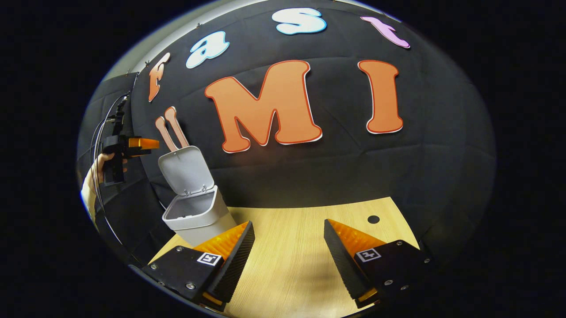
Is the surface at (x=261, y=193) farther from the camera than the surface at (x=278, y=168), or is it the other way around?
surface at (x=261, y=193)
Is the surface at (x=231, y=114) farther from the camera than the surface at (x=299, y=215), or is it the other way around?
surface at (x=299, y=215)
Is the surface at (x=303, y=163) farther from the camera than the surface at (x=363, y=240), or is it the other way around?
surface at (x=303, y=163)
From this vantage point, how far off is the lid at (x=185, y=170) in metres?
0.435
